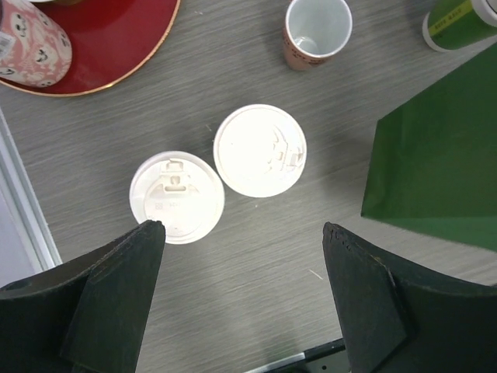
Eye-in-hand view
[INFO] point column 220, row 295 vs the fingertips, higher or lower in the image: lower
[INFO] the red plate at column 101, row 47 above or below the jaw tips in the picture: above
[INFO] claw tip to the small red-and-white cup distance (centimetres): 31.0
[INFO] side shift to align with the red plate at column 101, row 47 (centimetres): left 18.0
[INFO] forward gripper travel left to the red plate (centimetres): 29.9
